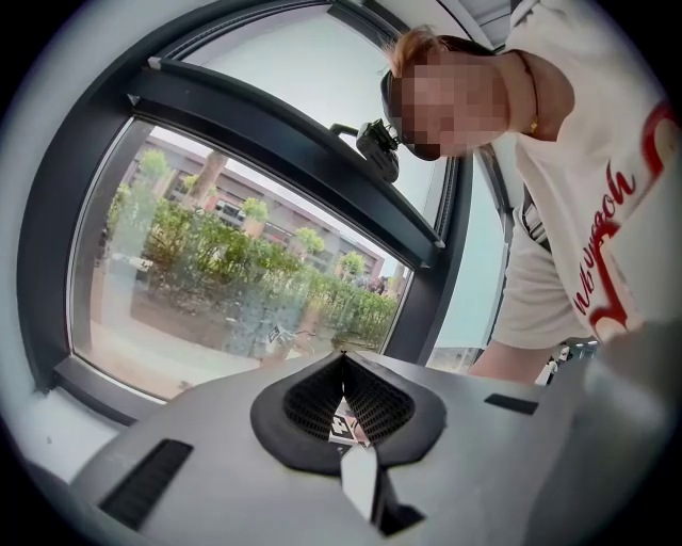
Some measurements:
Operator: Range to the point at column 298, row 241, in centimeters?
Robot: Approximately 35.2 cm
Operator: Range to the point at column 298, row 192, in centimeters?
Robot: Approximately 31.0 cm
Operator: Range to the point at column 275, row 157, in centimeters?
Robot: Approximately 22.2 cm
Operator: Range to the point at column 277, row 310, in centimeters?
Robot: Approximately 35.5 cm
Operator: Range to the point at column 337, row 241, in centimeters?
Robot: Approximately 39.3 cm
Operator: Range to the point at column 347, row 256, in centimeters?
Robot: Approximately 41.4 cm
